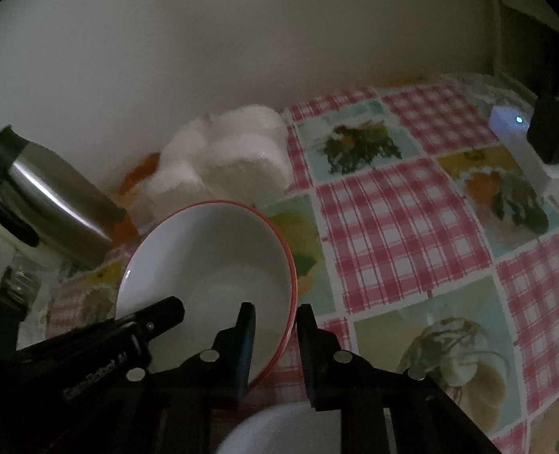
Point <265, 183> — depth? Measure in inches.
About 8.4 inches.
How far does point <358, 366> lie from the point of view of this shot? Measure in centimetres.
Close to 7.0 centimetres.
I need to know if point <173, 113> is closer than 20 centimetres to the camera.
no
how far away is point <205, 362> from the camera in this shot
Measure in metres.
Its depth is about 0.072 metres.
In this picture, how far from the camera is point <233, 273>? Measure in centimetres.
Close to 16.6 centimetres.
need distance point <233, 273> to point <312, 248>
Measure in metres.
About 0.066 metres.
